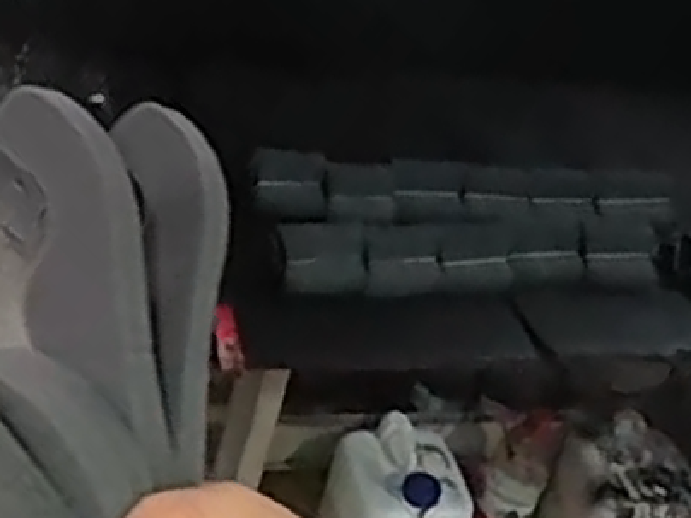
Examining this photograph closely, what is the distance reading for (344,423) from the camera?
1.71m

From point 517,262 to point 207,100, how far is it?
20.18 inches

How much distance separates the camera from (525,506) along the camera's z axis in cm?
176.0

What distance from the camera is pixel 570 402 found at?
71.76 inches

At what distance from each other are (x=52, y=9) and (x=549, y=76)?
84.8 cm

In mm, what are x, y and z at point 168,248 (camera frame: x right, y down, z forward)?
(-68, -4, 422)

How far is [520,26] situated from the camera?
171.5cm

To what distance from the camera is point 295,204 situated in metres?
1.21

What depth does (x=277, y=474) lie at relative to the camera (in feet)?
5.59

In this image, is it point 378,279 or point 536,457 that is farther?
point 536,457

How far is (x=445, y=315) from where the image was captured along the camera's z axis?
1.14 m

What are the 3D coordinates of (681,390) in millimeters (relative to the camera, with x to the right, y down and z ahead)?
(512, 200, 1835)

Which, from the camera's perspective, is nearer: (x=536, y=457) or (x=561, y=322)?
(x=561, y=322)

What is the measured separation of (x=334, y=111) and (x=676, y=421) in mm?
751

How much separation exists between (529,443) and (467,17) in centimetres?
64.7

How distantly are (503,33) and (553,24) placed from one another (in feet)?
0.26

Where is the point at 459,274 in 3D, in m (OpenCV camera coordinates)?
(0.112, 0.014, 1.147)

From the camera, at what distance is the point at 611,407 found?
190.5cm

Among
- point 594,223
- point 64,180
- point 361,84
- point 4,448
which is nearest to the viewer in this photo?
point 4,448

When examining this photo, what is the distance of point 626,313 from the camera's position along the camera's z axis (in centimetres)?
119.6

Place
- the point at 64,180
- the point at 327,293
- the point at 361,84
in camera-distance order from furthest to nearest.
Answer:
1. the point at 361,84
2. the point at 327,293
3. the point at 64,180

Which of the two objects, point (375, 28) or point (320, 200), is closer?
point (320, 200)

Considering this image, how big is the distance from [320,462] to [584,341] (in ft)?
2.20
